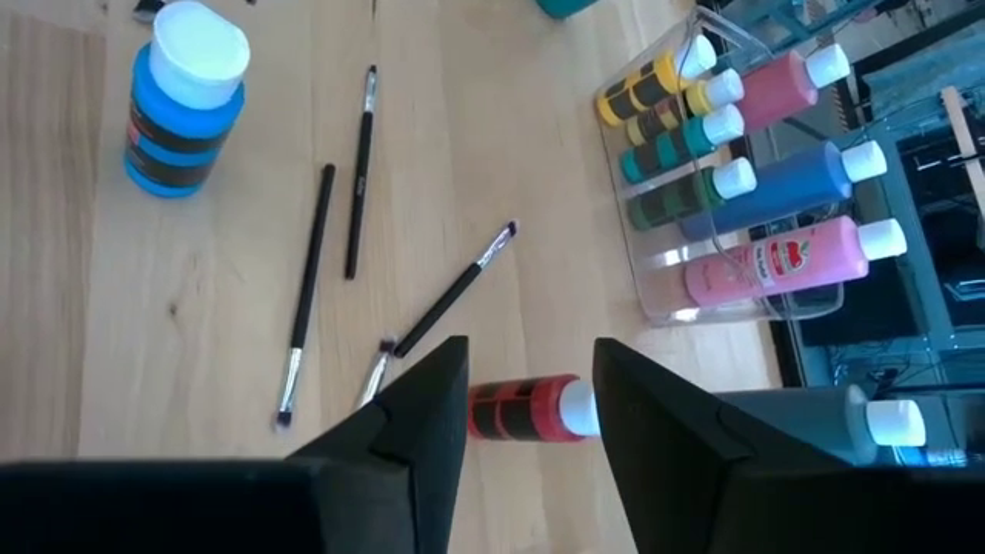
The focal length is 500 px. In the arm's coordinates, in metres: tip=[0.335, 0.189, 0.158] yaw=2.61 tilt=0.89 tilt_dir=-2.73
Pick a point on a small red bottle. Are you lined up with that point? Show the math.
Small red bottle: pixel (539, 410)
Spot straight below the gripper: (303, 402)
Error right in the image: about 0.098 m
Error up in the image: about -0.003 m
Image right, in the arm's axes = (cos(yaw), sin(yaw)) = (cos(2.61), sin(2.61)) = (-0.862, 0.507)
Image up, in the arm's axes = (-sin(yaw), cos(yaw)) = (-0.507, -0.862)
Move = error right * image right + error up * image up = 0.098 * (-0.862, 0.507) + (-0.003) * (-0.507, -0.862) = (-0.083, 0.052) m
New position = tip + move = (0.335, 0.189) + (-0.083, 0.052) = (0.252, 0.241) m
Length of the move = sqrt((-0.083)^2 + 0.052^2) = 0.098 m
Lined up (within 0.02 m)? 0.098 >= 0.02, so no
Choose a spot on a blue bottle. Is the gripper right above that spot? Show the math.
Blue bottle: pixel (808, 179)
Spot straight below the gripper: (303, 402)
Error right in the image: about 0.352 m
Error up in the image: about 0.185 m
Image right, in the arm's axes = (cos(yaw), sin(yaw)) = (cos(2.61), sin(2.61)) = (-0.862, 0.507)
Image up, in the arm's axes = (-sin(yaw), cos(yaw)) = (-0.507, -0.862)
Move = error right * image right + error up * image up = 0.352 * (-0.862, 0.507) + 0.185 * (-0.507, -0.862) = (-0.397, 0.019) m
New position = tip + move = (0.335, 0.189) + (-0.397, 0.019) = (-0.062, 0.208) m
Length of the move = sqrt((-0.397)^2 + 0.019^2) = 0.397 m
Lined up (within 0.02 m)? 0.397 >= 0.02, so no
